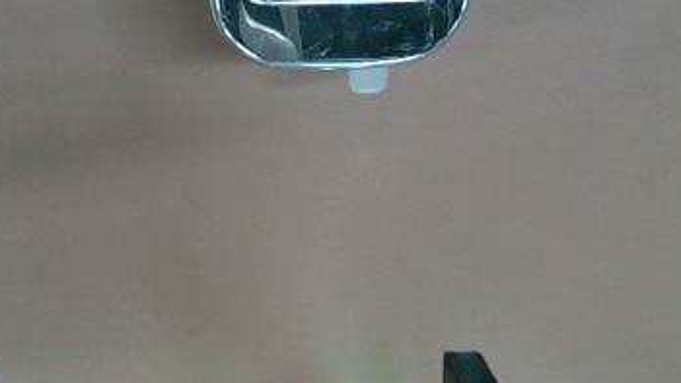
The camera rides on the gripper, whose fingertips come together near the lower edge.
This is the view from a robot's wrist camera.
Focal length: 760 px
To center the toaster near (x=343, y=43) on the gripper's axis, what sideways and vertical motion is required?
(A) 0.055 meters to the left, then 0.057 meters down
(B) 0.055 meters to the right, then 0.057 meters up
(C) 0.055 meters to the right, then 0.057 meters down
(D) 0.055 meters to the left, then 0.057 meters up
(B) 0.055 meters to the right, then 0.057 meters up

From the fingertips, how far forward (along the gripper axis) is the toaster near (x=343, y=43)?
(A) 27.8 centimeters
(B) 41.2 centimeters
(A) 27.8 centimeters

